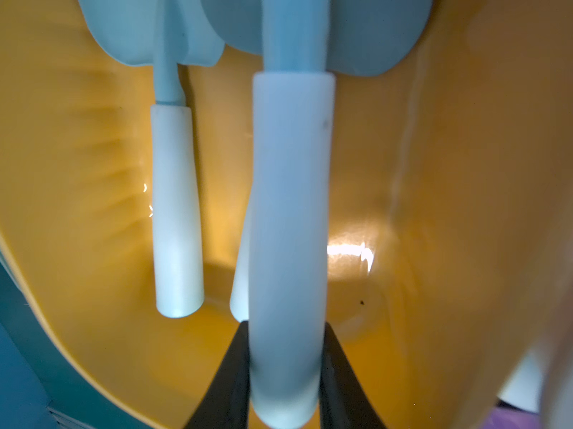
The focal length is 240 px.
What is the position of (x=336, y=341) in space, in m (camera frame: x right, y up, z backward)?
(0.017, -0.040, -0.084)

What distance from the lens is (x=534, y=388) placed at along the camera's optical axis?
0.332 feet

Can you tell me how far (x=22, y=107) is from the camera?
0.083 m

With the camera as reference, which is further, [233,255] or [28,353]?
[28,353]

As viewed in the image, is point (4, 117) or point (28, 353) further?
point (28, 353)

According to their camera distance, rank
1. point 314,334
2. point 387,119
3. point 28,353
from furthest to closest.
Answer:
point 28,353, point 387,119, point 314,334

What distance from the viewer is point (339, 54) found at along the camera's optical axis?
0.081 meters

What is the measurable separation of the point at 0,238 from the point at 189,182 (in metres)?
0.071

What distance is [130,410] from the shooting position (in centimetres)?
10.8

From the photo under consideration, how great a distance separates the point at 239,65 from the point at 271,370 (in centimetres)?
10.5

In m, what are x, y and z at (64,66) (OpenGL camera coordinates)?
(-0.090, 0.056, -0.091)

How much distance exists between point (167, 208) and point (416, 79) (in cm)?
11.1

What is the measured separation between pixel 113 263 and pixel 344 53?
138mm

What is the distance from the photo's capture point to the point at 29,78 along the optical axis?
8.3cm

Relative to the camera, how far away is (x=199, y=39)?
0.093 metres

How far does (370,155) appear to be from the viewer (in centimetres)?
9.8

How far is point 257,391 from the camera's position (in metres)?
0.075

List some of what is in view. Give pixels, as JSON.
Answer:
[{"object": "blue shovel", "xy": [289, 223]}]
